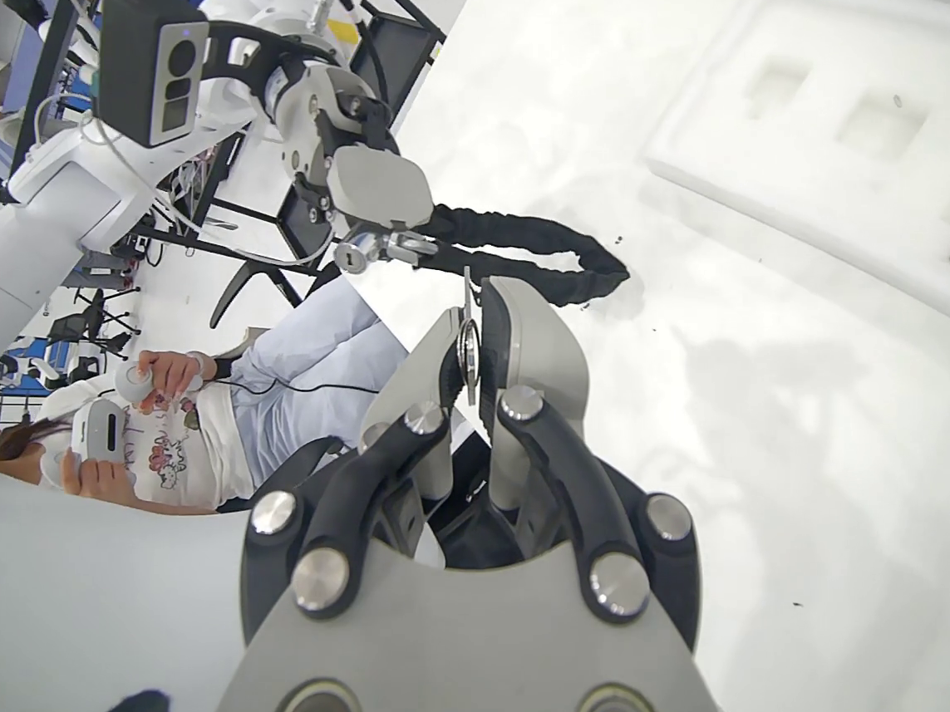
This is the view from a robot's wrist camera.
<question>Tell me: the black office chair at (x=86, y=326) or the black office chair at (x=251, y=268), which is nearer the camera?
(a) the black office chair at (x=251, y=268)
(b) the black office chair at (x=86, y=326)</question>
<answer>a</answer>
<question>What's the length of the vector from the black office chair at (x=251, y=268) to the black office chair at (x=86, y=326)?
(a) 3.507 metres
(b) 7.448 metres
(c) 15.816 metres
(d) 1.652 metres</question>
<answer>a</answer>
